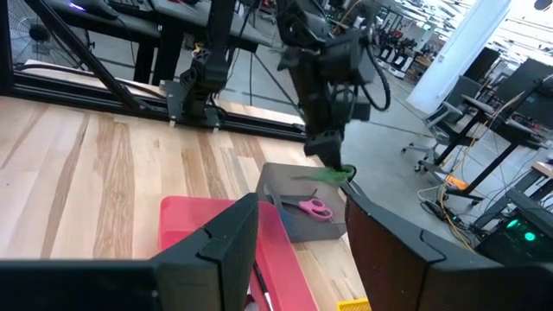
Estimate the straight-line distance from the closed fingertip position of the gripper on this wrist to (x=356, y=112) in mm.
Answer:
385

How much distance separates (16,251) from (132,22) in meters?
0.858

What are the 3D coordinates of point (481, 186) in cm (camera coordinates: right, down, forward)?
(258.7, 36.5, 352.1)

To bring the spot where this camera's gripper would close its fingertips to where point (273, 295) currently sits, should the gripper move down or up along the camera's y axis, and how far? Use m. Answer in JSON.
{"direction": "down", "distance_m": 0.186}

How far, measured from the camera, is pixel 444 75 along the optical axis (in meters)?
5.303

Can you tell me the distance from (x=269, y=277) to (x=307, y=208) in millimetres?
192

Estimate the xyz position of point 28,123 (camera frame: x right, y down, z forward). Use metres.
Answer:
(-0.442, -0.059, 0.498)

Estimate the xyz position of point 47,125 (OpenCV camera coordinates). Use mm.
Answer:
(-420, -58, 511)

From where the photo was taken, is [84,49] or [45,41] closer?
[84,49]

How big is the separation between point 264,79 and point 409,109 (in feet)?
11.576

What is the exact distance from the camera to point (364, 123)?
4264mm

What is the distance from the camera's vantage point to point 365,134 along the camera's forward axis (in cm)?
390.4

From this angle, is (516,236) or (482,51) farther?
(482,51)

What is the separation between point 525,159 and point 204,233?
4371 millimetres

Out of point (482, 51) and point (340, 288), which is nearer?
point (340, 288)

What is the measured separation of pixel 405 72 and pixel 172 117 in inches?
249.40

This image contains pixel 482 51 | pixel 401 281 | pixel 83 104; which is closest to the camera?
pixel 401 281

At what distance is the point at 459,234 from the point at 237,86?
9.487 feet

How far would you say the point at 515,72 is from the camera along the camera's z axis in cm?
276.2

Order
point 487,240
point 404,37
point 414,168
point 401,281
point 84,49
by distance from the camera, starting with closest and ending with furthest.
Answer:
point 401,281
point 84,49
point 487,240
point 414,168
point 404,37

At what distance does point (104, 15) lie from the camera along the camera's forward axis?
885 millimetres

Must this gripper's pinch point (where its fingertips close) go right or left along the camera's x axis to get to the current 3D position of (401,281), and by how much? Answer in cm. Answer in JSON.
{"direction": "right", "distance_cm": 1.9}

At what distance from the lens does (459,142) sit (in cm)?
339.0

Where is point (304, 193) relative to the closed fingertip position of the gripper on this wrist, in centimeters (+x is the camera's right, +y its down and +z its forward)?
(5.3, 6.4, 53.8)

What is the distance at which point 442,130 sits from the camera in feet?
11.649

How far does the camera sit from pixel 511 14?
4.606 m

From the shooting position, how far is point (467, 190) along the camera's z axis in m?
3.137
